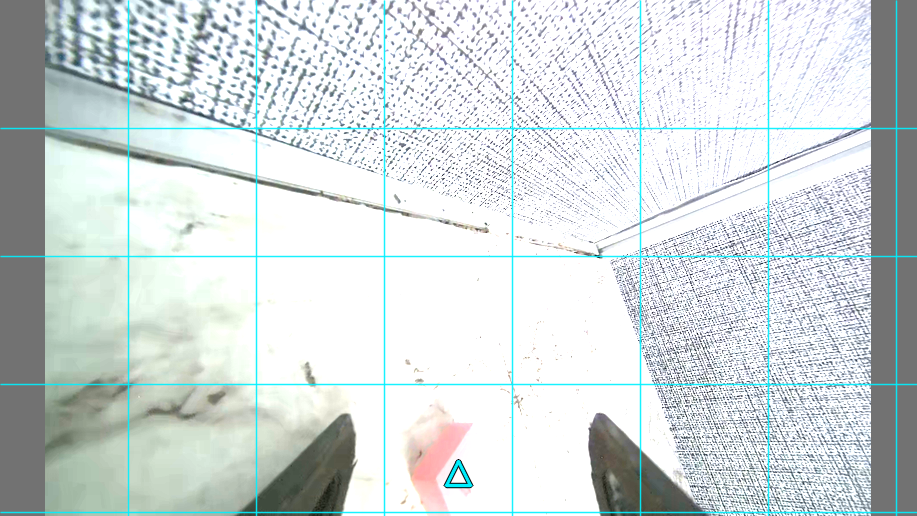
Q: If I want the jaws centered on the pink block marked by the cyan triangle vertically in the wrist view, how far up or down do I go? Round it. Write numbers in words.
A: Down by three centimetres.
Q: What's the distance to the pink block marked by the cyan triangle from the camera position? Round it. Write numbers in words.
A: Eleven centimetres.
